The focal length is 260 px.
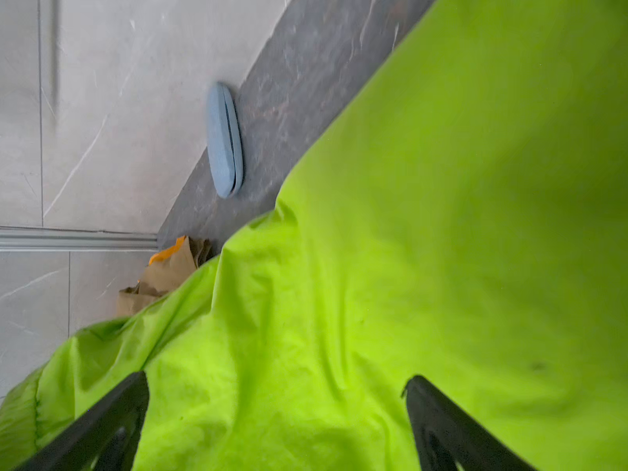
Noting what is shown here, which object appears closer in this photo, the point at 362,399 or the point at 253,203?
the point at 362,399

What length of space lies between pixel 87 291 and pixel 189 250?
1.259 feet

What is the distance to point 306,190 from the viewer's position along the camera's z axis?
0.753 ft

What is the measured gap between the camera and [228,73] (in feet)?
1.223

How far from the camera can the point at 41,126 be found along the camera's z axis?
0.332 m

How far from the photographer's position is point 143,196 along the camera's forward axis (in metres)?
0.531

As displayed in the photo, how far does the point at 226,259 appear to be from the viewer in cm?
22.0

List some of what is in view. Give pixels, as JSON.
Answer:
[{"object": "lime green shorts", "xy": [406, 244]}]

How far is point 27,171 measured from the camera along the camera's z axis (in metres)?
0.379

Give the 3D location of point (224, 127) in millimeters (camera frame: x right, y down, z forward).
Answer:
(-123, -137, 345)

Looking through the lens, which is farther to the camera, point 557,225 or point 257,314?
point 257,314

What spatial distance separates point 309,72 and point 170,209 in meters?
0.474

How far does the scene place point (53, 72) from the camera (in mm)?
286

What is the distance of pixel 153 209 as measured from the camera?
58.1cm

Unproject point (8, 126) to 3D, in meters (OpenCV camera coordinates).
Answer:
(-0.426, -0.144, 0.312)

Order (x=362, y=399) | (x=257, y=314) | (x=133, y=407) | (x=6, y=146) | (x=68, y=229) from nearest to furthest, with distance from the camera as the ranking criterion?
(x=133, y=407) < (x=362, y=399) < (x=257, y=314) < (x=6, y=146) < (x=68, y=229)

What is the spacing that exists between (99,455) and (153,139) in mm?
471

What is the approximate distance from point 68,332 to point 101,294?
93 millimetres
